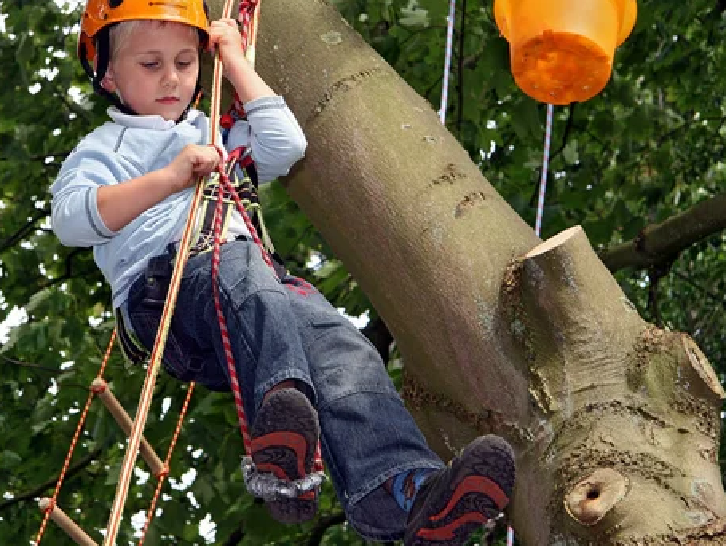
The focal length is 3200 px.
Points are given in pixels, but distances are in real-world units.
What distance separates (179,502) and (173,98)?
6.32 metres

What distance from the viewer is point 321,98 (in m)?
6.57

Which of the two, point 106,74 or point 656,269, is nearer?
point 106,74

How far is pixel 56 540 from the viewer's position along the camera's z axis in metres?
13.4

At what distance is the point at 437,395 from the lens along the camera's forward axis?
622cm

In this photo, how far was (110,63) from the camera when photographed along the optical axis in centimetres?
683

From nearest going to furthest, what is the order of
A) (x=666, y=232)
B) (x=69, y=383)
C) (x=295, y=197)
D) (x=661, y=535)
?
1. (x=661, y=535)
2. (x=295, y=197)
3. (x=666, y=232)
4. (x=69, y=383)

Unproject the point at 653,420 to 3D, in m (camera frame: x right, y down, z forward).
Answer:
(0.52, 0.27, 5.76)

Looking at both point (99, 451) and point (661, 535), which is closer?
point (661, 535)

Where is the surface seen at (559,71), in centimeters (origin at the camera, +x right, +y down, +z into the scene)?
(43, -44, 702)

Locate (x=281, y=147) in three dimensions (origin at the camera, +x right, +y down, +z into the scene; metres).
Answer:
(-0.16, -0.25, 6.27)

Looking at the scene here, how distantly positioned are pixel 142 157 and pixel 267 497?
96 cm

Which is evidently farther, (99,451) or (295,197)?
(99,451)

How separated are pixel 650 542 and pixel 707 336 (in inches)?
406

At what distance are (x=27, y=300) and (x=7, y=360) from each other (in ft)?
2.44

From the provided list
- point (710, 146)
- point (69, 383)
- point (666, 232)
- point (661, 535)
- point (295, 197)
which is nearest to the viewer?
point (661, 535)

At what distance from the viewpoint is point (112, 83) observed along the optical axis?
22.6 feet

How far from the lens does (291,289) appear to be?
21.2 feet

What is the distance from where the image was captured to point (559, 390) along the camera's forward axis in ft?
19.2

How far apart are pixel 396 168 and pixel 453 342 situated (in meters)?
0.45

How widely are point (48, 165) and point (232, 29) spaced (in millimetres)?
8018

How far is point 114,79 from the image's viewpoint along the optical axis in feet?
22.5

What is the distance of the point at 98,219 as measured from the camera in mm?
6253
